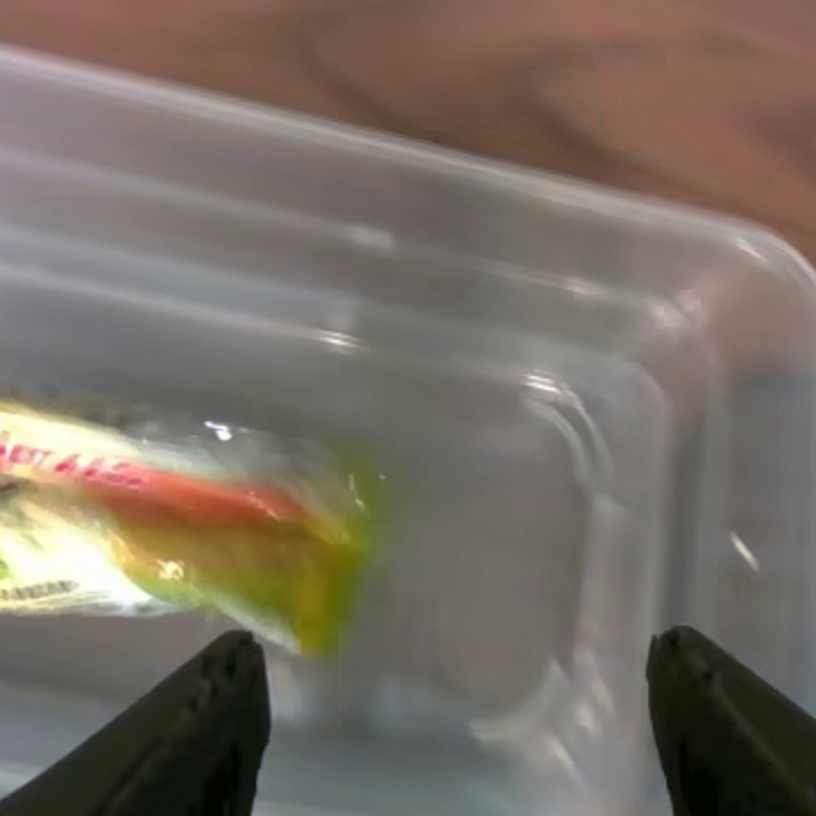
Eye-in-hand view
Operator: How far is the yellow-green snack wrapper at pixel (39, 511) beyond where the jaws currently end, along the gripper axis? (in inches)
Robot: approximately 3.2 inches
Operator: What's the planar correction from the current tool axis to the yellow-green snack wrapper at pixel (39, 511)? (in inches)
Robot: left by 4.0 inches, down by 1.2 inches
